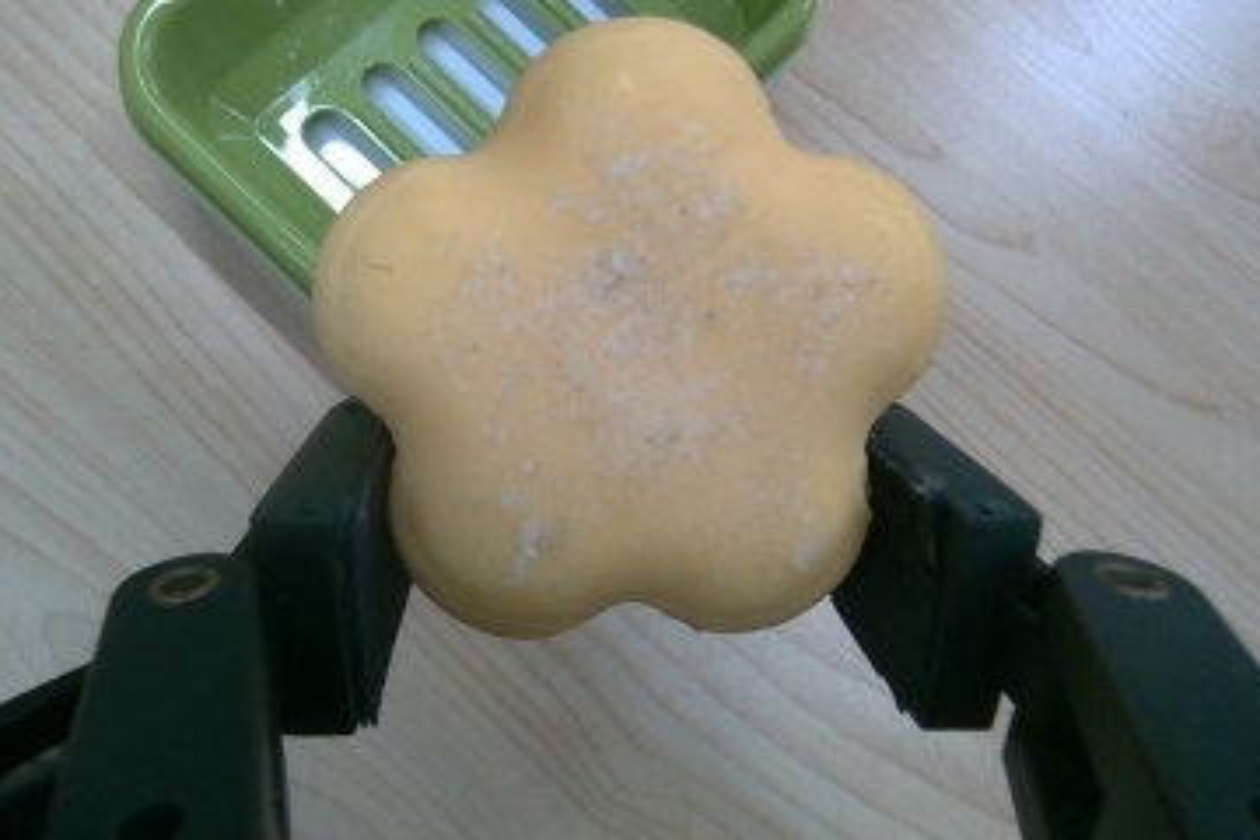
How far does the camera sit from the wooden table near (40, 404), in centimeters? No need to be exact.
16
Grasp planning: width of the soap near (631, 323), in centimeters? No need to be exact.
6
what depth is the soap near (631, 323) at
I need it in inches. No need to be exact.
3
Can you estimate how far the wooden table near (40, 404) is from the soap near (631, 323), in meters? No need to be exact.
0.15
